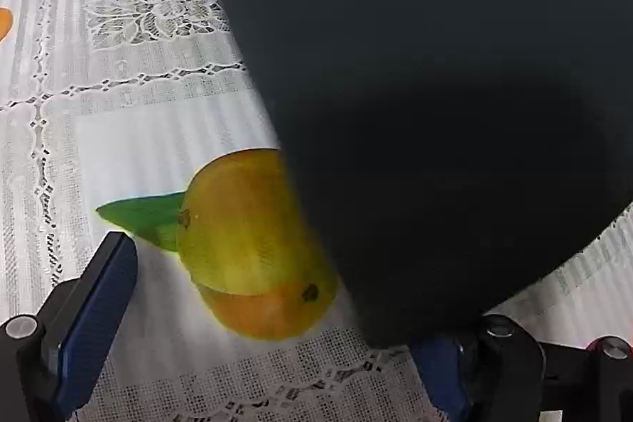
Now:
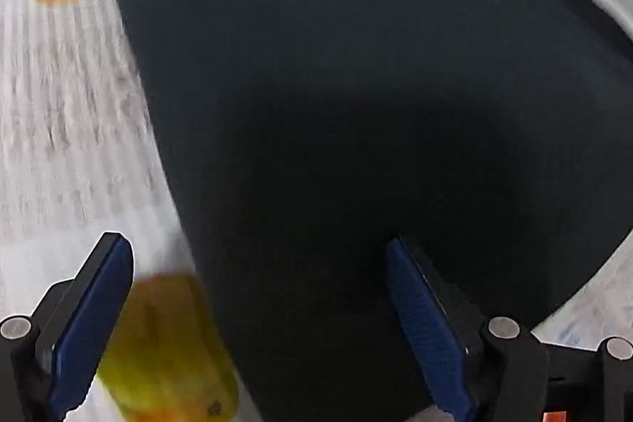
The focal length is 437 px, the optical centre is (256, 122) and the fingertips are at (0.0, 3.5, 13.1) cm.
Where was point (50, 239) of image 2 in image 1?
[133, 112]
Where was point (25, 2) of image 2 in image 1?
out of view
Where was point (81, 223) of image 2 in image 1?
[169, 99]
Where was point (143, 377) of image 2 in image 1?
[230, 255]
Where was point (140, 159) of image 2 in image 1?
[233, 51]
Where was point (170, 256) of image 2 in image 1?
[265, 134]
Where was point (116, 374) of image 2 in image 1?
[198, 250]
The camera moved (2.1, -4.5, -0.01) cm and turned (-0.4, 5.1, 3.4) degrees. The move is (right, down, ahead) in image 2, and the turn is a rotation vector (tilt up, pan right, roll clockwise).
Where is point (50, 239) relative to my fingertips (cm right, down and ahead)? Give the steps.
Same point in image 1: (133, 112)
Lens distortion: too large to triangulate
Estimated depth ≈ 14.9 cm
Right of the camera ≈ -7.9 cm
Down from the camera ≈ 4.4 cm
From the fingertips = (right, down, depth) - fingertips = (-7.9, 4.4, 14.9) - (0.0, 3.5, 13.1) = (-7.9, 0.9, 1.8) cm
Is that point where the fingertips would close? no
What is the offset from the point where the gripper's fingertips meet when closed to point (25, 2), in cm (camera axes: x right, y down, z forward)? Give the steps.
Same point in image 1: out of view, so can't triangulate
Estimated depth ≈ 23.7 cm
Right of the camera ≈ -14.4 cm
Down from the camera ≈ -7.5 cm
From the fingertips = (right, down, depth) - fingertips = (-14.4, -7.5, 23.7) - (0.0, 3.5, 13.1) = (-14.4, -11.0, 10.6) cm
Is that point where the fingertips would close? no
